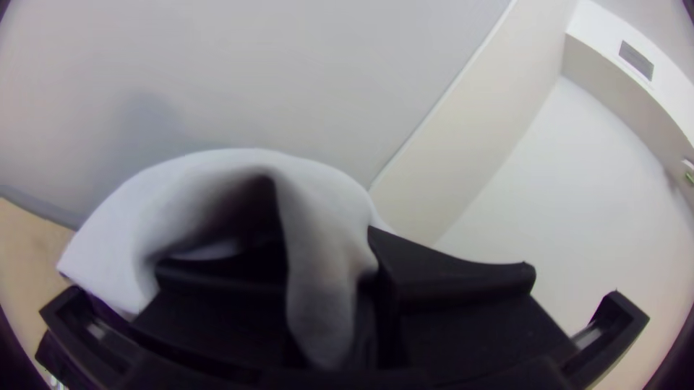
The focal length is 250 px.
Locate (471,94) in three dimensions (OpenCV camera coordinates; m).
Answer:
(0.313, -0.178, 0.553)

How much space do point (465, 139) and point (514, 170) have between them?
68.3 centimetres

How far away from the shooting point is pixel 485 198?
1.163 meters

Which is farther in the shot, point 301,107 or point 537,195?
point 537,195

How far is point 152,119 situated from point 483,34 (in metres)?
0.642

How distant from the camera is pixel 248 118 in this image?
30.8cm

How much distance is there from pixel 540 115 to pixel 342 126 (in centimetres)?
127.7

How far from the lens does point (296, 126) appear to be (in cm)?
36.2

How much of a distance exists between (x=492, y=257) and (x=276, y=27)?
131.3cm

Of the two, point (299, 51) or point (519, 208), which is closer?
point (299, 51)

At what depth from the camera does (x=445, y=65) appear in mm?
453

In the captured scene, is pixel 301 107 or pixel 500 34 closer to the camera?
pixel 301 107

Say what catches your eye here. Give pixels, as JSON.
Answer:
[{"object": "white cloth", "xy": [318, 209]}]

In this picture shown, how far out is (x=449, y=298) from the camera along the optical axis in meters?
0.038

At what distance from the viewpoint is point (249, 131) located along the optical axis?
31.9 cm

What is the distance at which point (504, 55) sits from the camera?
1.742 feet

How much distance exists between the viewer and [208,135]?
0.937 ft

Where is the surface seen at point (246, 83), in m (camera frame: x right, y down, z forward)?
(-0.125, -0.101, 0.276)
